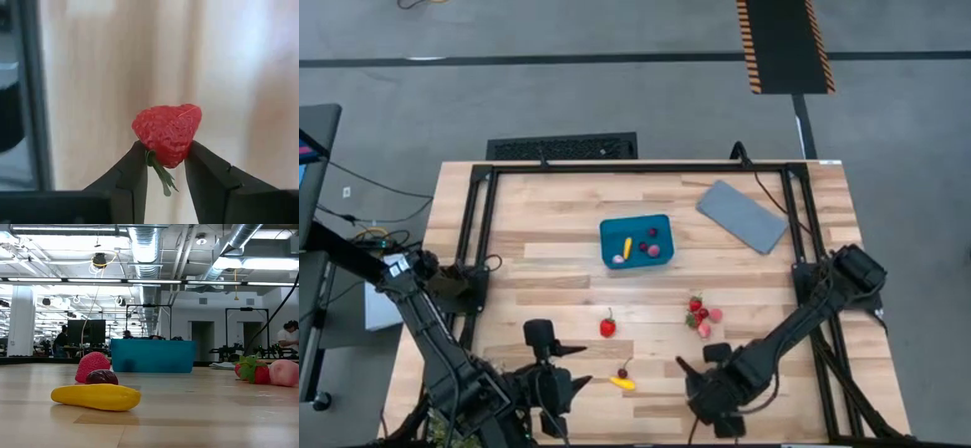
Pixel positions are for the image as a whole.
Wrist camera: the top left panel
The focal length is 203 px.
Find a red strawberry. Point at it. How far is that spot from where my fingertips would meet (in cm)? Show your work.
Where the fingertips would meet: pixel (165, 147), depth ≈ 10.9 cm
Red strawberry: pixel (167, 134), depth ≈ 9.2 cm
Ahead = object depth − fingertip depth = 9.2 − 10.9 = -1.7 cm
Right of the fingertips ≈ -0.1 cm
Down from the fingertips ≈ -0.9 cm
Total distance = √(ahead² + right² + down²) = √((-1.7)² + (-0.1)² + (-0.9)²) = 1.9 cm
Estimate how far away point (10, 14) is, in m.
0.136
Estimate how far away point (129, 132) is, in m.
0.142
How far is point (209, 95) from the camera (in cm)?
12.6
